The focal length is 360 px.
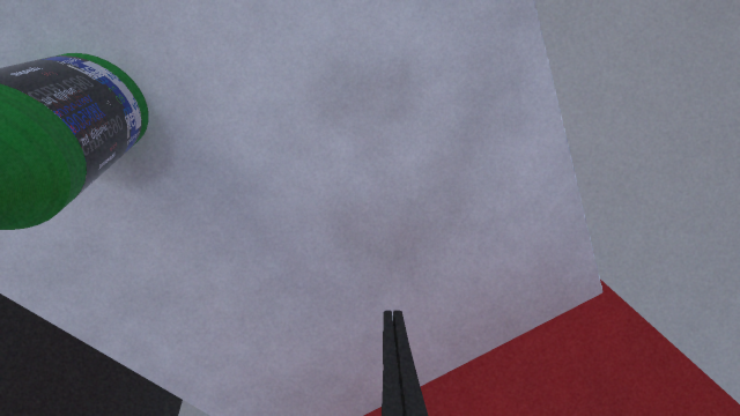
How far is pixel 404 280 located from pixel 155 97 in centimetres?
28.4

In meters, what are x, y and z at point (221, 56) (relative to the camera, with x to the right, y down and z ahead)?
(-0.106, -0.108, 0.253)

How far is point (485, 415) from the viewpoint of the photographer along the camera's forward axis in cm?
43.1

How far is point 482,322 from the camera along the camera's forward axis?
0.45 meters

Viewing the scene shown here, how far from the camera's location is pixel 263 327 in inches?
15.30

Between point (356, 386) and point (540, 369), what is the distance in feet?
0.77

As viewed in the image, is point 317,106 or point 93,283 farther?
point 93,283

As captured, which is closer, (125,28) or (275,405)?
(125,28)

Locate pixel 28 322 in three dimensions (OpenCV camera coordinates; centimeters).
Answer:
(-54.6, 18.4, 56.9)

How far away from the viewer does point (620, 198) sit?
4.838 ft

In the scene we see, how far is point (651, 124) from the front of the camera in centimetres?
132.0

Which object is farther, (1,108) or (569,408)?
(569,408)

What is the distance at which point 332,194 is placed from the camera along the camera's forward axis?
1.063 feet

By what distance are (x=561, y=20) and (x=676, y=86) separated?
560 millimetres

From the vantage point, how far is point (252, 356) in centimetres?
40.7

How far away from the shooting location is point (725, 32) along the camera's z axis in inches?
46.96

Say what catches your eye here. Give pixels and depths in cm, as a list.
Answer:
- bottle (61, 132): 16.8 cm

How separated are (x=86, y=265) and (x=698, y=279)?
99.40 inches
